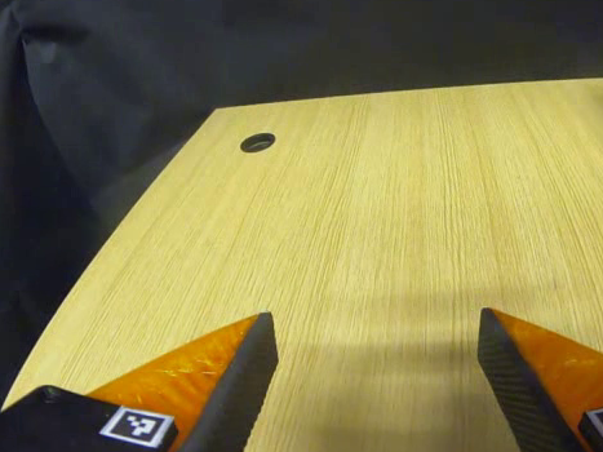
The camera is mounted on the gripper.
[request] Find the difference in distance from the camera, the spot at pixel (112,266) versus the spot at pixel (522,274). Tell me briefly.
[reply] About 11.4 cm.
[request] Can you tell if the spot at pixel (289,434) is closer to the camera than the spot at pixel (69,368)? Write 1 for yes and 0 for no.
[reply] 1
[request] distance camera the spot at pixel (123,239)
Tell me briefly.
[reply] 43.4 cm, roughly.
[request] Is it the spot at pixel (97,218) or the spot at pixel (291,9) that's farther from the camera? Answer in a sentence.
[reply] The spot at pixel (97,218) is further away.
